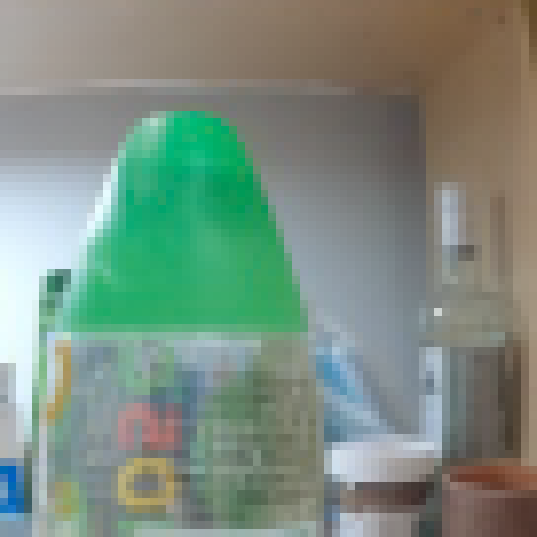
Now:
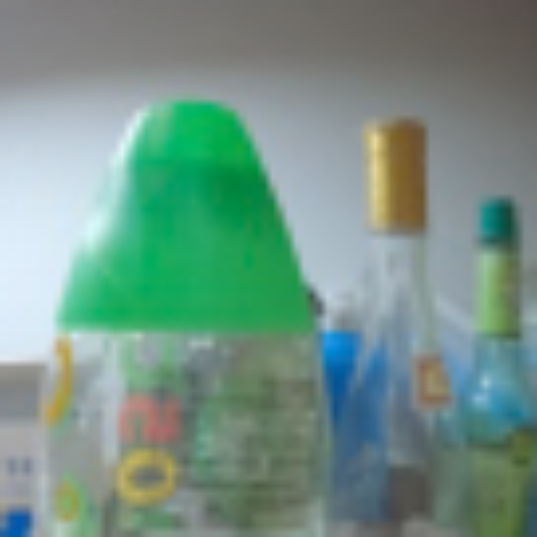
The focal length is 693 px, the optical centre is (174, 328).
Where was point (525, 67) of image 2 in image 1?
[323, 160]
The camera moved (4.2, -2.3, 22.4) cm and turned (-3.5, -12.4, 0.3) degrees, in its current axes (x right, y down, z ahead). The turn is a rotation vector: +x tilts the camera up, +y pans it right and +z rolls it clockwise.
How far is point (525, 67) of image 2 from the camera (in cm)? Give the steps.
In image 1: (323, 160)
Lens distortion: too large to triangulate
Depth: about 53.4 cm
